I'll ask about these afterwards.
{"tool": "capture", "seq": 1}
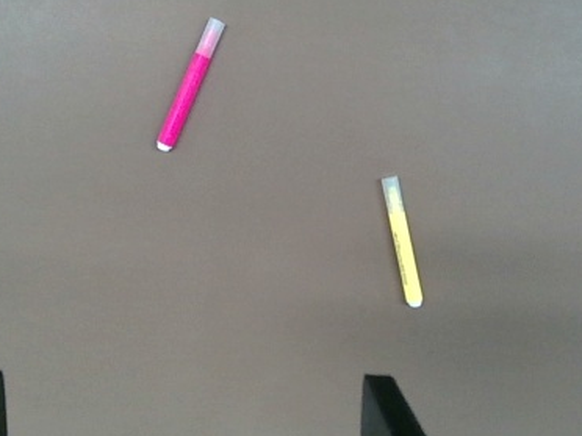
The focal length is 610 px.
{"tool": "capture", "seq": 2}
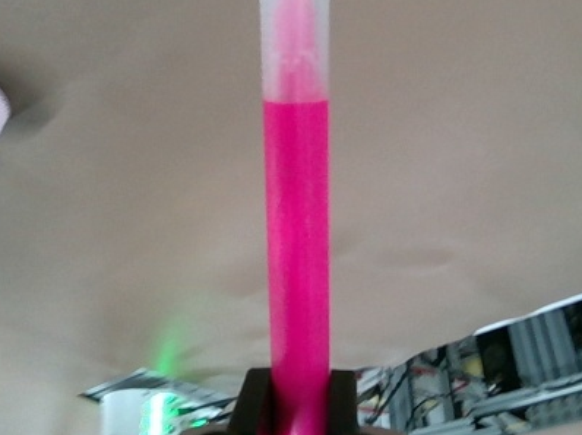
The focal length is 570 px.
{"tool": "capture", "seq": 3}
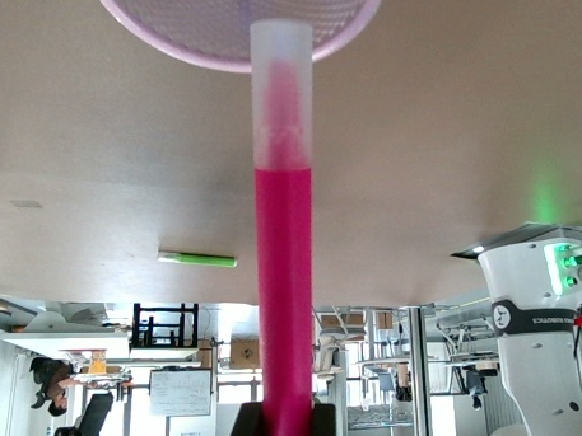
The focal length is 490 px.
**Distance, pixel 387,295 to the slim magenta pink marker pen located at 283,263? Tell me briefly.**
Approximately 115.6 centimeters.

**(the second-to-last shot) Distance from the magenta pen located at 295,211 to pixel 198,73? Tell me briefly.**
Around 39.3 centimeters.

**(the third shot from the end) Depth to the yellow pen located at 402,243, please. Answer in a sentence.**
The yellow pen located at 402,243 sits about 60.6 centimeters away.

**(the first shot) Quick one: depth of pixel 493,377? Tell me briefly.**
Maybe 65.0 centimeters.

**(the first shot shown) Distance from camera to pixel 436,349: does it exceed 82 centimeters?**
No

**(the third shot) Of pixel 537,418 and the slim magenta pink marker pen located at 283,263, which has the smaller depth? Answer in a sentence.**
I'd say the slim magenta pink marker pen located at 283,263.

